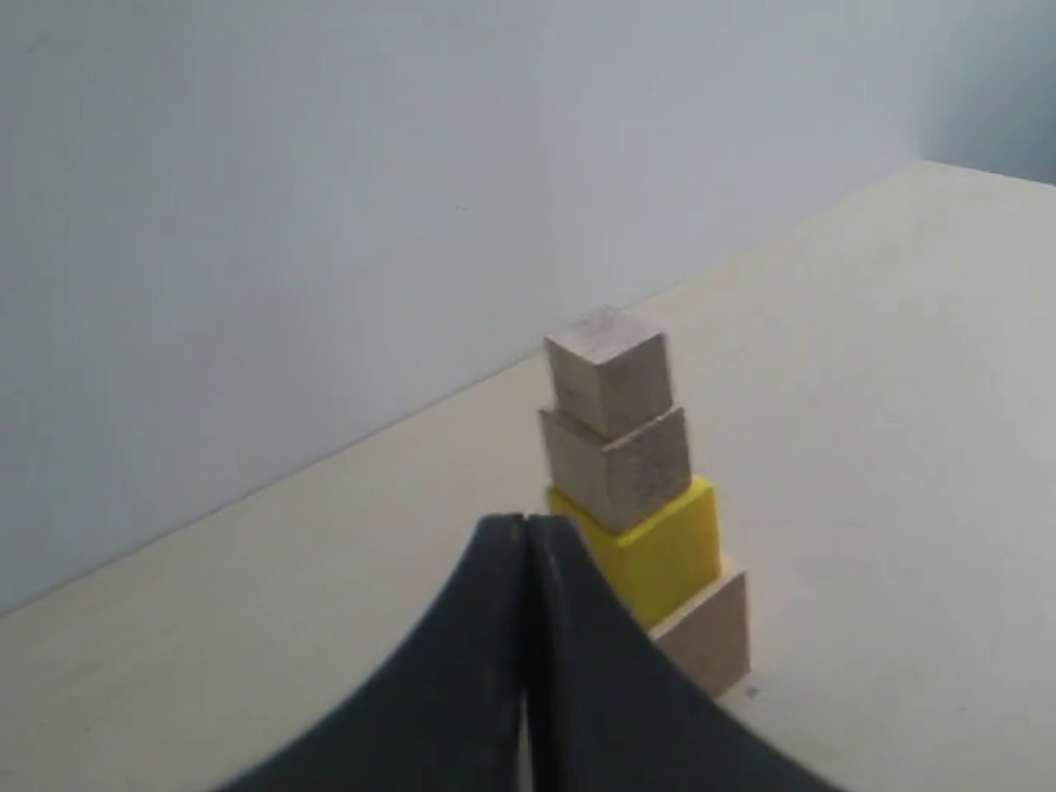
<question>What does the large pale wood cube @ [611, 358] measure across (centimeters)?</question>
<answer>5.2cm</answer>
